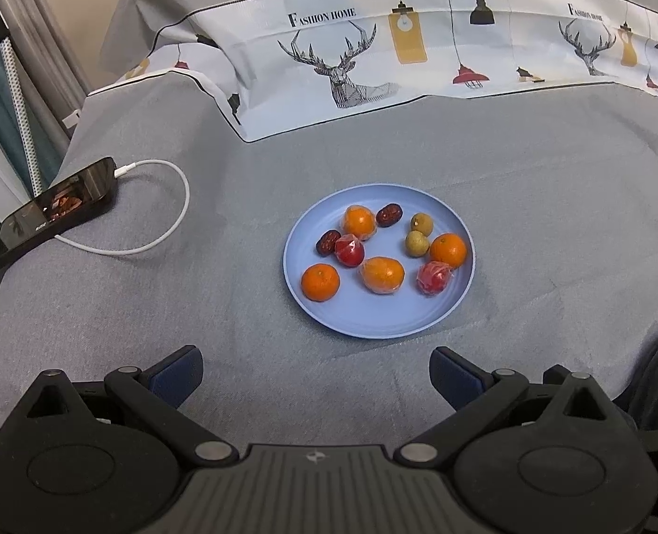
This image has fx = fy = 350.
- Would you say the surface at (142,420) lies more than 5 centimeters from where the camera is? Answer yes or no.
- yes
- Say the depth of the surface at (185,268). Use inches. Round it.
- 12 inches
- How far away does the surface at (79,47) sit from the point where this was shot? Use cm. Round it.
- 63 centimeters
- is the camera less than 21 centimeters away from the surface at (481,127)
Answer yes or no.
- no
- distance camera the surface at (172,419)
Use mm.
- 69 millimeters
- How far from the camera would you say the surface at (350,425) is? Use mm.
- 280 millimeters
